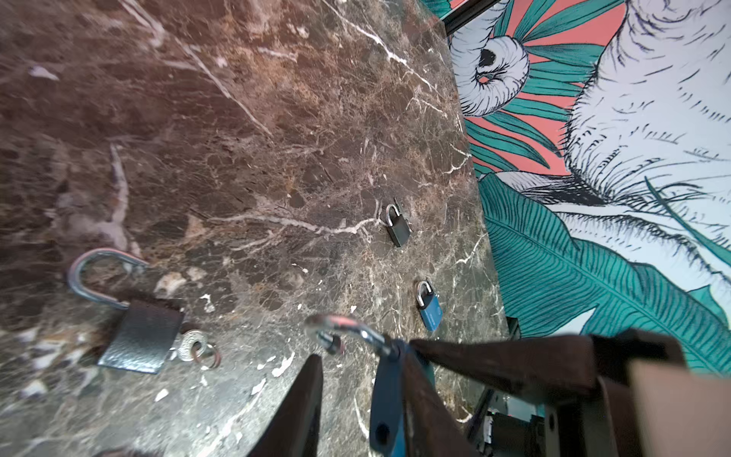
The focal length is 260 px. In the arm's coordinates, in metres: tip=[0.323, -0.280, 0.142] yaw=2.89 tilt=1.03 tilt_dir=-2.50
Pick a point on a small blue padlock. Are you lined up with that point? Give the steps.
Small blue padlock: at (430, 310)
Where the gripper would land if lowered straight down: (223, 335)
Gap right in the picture ~ 0.262 m
Gap up in the picture ~ 0.006 m
Picture right, in the arm's axes = (cos(yaw), sin(yaw)) = (cos(2.89), sin(2.89)) = (-0.969, 0.249)
Picture up, in the arm's axes = (-sin(yaw), cos(yaw)) = (-0.249, -0.969)
Move = gap right * picture right + gap up * picture up = 0.262 * (-0.969, 0.249) + 0.006 * (-0.249, -0.969) = (-0.255, 0.059) m
Goal = tip + move = (0.323, -0.280) + (-0.255, 0.059) = (0.068, -0.221) m
Distance to move = sqrt((-0.255)**2 + 0.059**2) = 0.262 m
Lined up (within 0.02 m)? 0.262 >= 0.02, so no
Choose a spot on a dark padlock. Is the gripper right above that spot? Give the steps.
Dark padlock: at (399, 230)
Where the gripper would land if lowered straight down: (223, 335)
Gap right in the picture ~ 0.196 m
Gap up in the picture ~ 0.100 m
Picture right, in the arm's axes = (cos(yaw), sin(yaw)) = (cos(2.89), sin(2.89)) = (-0.969, 0.249)
Picture up, in the arm's axes = (-sin(yaw), cos(yaw)) = (-0.249, -0.969)
Move = gap right * picture right + gap up * picture up = 0.196 * (-0.969, 0.249) + 0.100 * (-0.249, -0.969) = (-0.215, -0.048) m
Goal = tip + move = (0.323, -0.280) + (-0.215, -0.048) = (0.108, -0.328) m
Distance to move = sqrt((-0.215)**2 + (-0.048)**2) = 0.220 m
Lined up (within 0.02 m)? 0.220 >= 0.02, so no
